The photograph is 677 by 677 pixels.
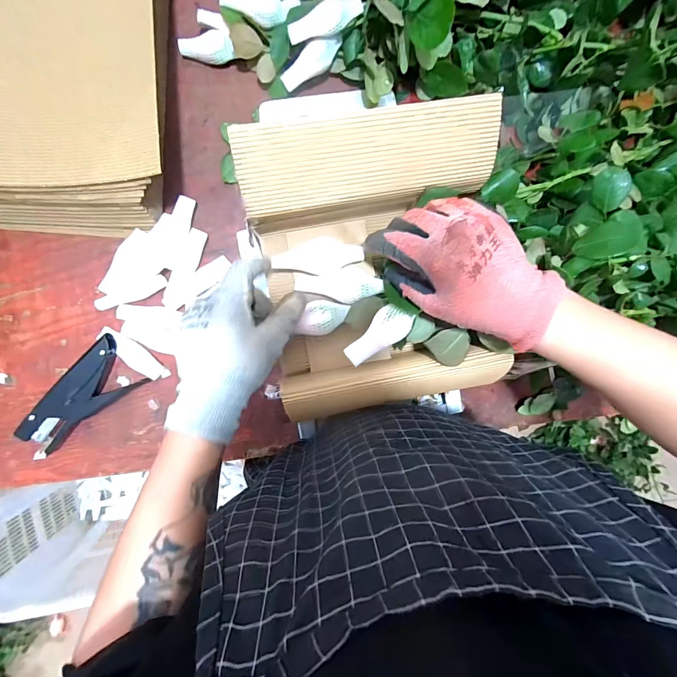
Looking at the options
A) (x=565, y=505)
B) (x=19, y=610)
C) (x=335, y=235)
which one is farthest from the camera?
(x=19, y=610)

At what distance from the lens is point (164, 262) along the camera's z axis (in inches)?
17.36

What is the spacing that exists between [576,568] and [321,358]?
0.24 meters

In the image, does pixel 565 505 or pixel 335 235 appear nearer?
pixel 565 505

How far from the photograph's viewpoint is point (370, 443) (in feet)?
0.87

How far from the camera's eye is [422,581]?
0.15 metres

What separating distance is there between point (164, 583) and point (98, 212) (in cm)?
37.7

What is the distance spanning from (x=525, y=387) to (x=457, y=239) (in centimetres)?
33.7

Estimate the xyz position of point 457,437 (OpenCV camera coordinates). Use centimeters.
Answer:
(9.0, 7.5, 27.2)

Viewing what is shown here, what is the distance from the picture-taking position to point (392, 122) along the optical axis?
0.988 ft

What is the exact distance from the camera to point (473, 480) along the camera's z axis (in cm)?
21.0

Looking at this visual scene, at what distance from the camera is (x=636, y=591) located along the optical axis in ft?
0.48

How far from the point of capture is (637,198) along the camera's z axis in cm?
37.6

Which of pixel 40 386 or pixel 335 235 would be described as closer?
pixel 335 235

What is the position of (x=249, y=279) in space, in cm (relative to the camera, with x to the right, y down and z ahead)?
(-7.3, -4.8, 29.2)

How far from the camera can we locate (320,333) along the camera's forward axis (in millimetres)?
322

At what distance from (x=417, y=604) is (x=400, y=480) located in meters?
0.08

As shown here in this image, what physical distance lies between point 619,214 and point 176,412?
0.43m

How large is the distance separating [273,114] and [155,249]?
0.22m

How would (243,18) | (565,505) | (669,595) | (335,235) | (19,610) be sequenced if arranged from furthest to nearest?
(19,610), (243,18), (335,235), (565,505), (669,595)

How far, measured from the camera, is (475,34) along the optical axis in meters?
0.45

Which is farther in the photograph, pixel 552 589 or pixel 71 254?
pixel 71 254

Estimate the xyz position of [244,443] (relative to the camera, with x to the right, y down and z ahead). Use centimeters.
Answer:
(-12.4, 13.8, 47.0)
